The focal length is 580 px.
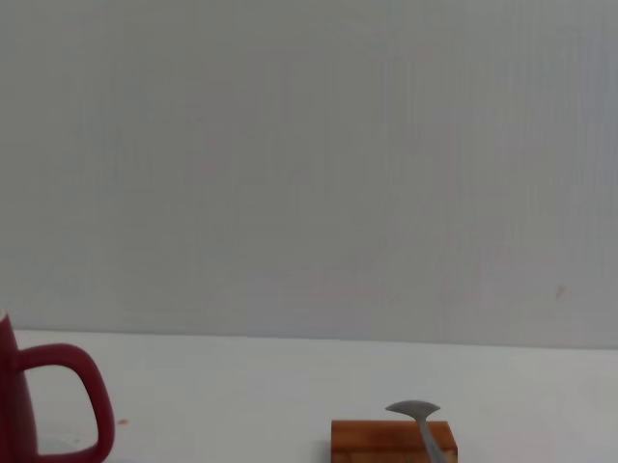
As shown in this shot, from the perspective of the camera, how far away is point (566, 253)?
18.08 inches

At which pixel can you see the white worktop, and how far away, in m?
(242, 387), 0.397 m

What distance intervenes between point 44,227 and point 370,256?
0.885ft

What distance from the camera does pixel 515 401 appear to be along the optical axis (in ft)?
1.242

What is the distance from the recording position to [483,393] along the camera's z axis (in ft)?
1.279

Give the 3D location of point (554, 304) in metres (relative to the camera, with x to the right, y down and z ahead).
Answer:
(0.190, 0.057, 0.468)

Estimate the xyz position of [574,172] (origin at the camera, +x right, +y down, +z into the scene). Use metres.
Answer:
(0.195, -0.046, 0.445)

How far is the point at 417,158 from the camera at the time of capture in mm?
452

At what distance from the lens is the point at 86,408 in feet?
1.210

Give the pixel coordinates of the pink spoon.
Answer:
(415,414)

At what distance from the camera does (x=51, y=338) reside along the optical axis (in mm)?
499

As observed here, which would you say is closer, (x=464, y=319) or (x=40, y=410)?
(x=40, y=410)

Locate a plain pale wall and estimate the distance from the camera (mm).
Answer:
(309, 164), 459 mm

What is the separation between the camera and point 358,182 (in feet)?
1.508

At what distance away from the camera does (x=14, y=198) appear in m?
0.484

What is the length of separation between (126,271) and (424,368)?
0.838 ft

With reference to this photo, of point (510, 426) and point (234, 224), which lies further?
point (234, 224)

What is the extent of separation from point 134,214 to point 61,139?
81 millimetres

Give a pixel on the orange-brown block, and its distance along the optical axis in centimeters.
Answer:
(391,443), 28.9 centimeters

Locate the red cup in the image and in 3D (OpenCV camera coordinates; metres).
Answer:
(24, 406), at (-0.126, 0.075, 0.256)

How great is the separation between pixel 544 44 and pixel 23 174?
0.414 meters
